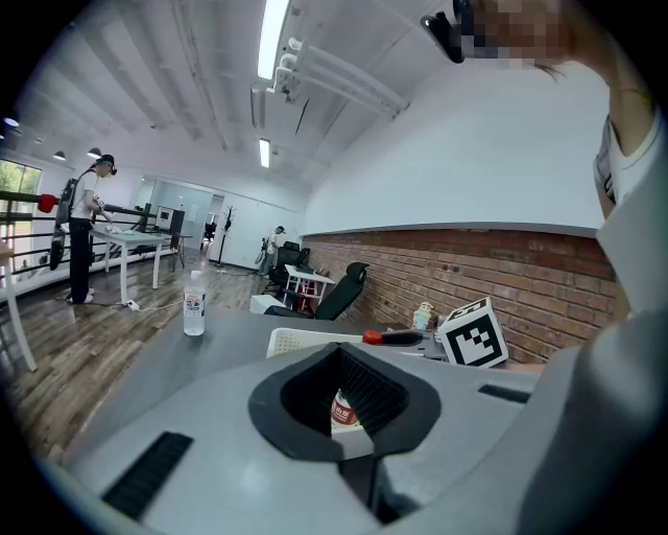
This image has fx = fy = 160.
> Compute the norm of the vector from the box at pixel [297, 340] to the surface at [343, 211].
1.92 meters.
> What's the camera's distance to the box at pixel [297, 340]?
0.37 meters.
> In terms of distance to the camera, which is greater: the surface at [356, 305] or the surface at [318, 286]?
The surface at [318, 286].
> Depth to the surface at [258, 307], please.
2.00 meters.
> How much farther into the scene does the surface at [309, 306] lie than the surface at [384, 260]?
1.44 meters.
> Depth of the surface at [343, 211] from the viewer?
2.04 meters.
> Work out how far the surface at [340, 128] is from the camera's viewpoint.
2.16 meters.
